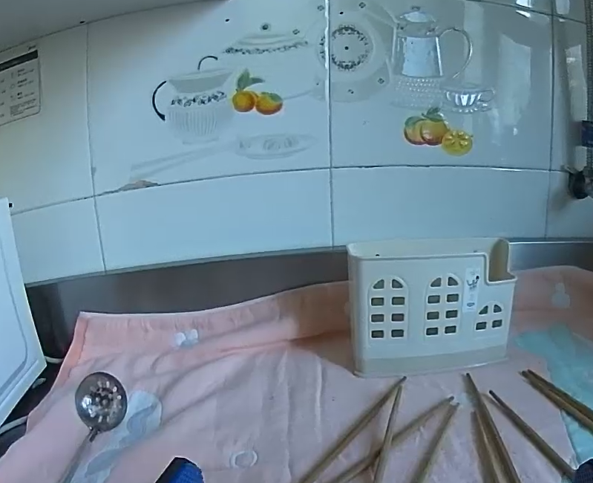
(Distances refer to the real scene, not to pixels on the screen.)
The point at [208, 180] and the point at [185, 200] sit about 4.0 centimeters from each other.
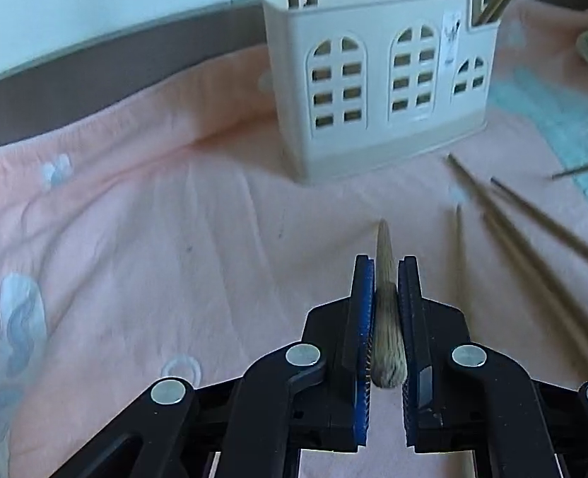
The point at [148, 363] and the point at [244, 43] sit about 28.8 centimeters from each other.
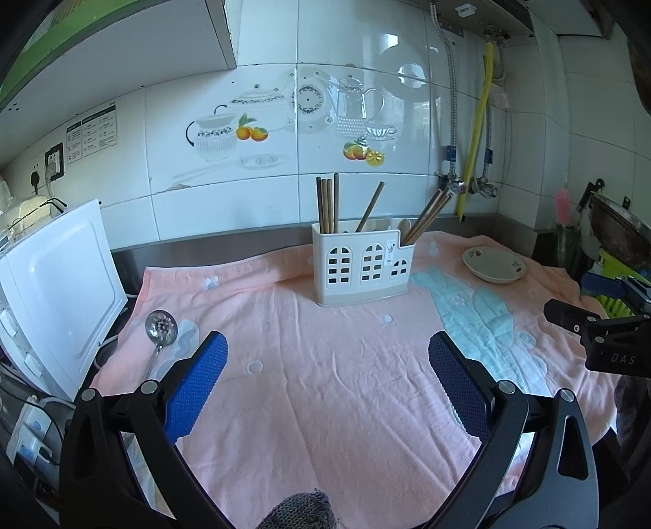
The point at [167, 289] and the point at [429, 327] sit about 53.6 centimeters from each other.
